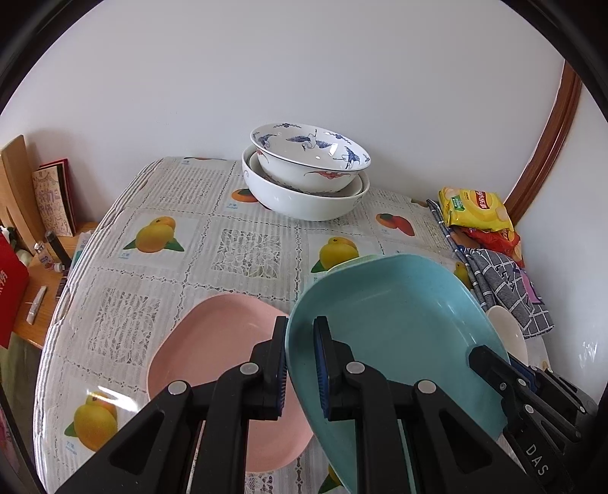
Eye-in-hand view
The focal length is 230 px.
From the camera, how far is the spot at pixel (380, 369), in centimeters? The camera is separated from the spot at pixel (380, 369) by 12.8 centimeters.
Less than 10 centimeters between the lens and the spot at pixel (158, 307)? Answer yes or no. no
The spot at pixel (253, 239) vs the spot at pixel (164, 320): is the first one nearer the camera? Answer yes or no. no
Okay, the spot at pixel (129, 198) versus the spot at pixel (463, 344): which one's closer to the camera? Out of the spot at pixel (129, 198) and the spot at pixel (463, 344), closest to the camera is the spot at pixel (463, 344).
Distance between the spot at pixel (463, 344) and the spot at pixel (164, 320) please
I need it in centimeters. The spot at pixel (164, 320) lies at a distance from the spot at pixel (463, 344) of about 26.5 centimeters.
Can you measure the spot at pixel (158, 307) to the spot at pixel (253, 239), in centimeters? Between the spot at pixel (158, 307) and the spot at pixel (253, 239), the distance is 14.6 centimeters.
Estimate how far the spot at pixel (380, 369) lies from the spot at pixel (129, 198) in the physical scene. I need it in centimeters. Straight-line distance, the spot at pixel (129, 198) to the spot at pixel (380, 369): 40.9 centimeters.
Looking at this photo, what's the depth of the spot at pixel (140, 177), in centimeters? Looking through the camera, the spot at pixel (140, 177) is about 33.5 centimeters away.
